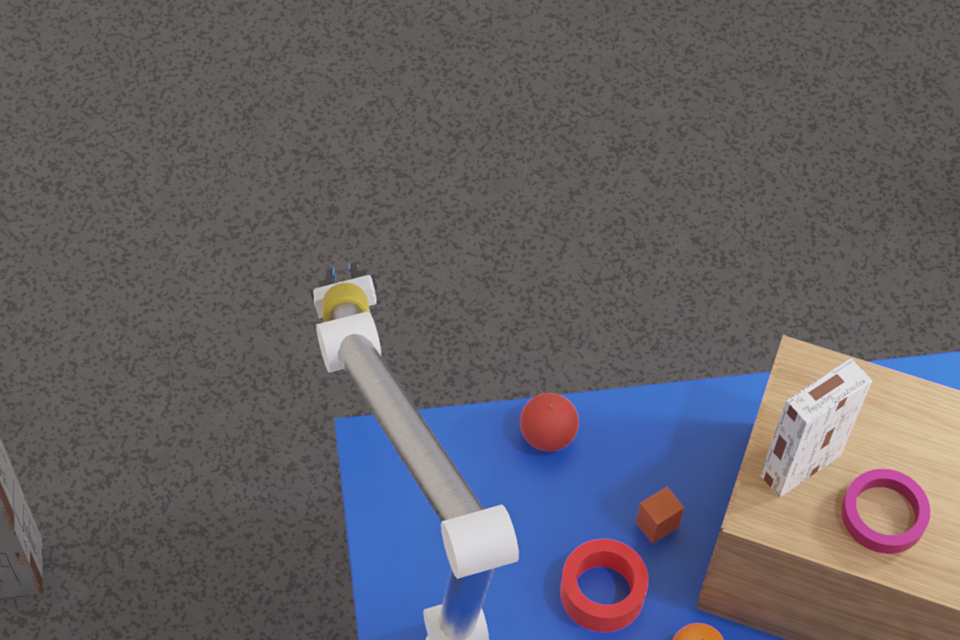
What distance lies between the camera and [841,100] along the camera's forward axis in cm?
385.5

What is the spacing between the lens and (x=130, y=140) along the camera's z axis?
374.4 cm

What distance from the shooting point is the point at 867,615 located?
220.4cm

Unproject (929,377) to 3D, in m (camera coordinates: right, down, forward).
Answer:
(0.639, 0.082, 2.556)

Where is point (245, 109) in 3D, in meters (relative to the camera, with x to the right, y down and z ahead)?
(-0.495, -0.445, 3.797)

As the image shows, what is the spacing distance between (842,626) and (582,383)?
1263 millimetres

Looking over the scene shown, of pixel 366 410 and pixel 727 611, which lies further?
pixel 366 410

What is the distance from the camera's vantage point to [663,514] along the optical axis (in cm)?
236.4

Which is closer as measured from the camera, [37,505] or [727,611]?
[727,611]

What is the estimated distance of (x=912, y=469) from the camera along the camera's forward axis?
221.1 centimetres

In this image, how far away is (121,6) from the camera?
394.0 cm

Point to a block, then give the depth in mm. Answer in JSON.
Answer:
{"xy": [659, 515], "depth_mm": 2363}

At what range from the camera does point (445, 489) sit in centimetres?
191.9

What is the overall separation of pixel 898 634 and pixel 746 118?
1801 millimetres

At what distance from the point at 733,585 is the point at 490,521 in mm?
528

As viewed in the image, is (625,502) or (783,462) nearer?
(783,462)

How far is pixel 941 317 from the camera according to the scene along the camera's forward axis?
11.695 ft

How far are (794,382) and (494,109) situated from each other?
1.671 m
